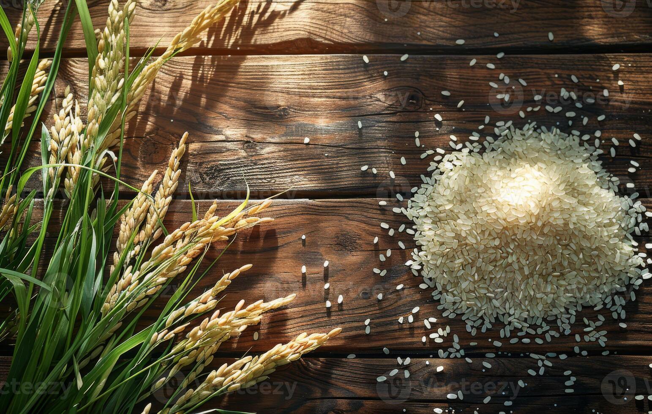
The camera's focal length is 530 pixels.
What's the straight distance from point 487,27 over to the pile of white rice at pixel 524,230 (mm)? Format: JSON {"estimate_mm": 162}
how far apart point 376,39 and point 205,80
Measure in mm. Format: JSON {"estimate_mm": 137}
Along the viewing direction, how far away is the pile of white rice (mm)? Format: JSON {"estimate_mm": 370}
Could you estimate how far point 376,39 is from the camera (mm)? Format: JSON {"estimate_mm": 411}
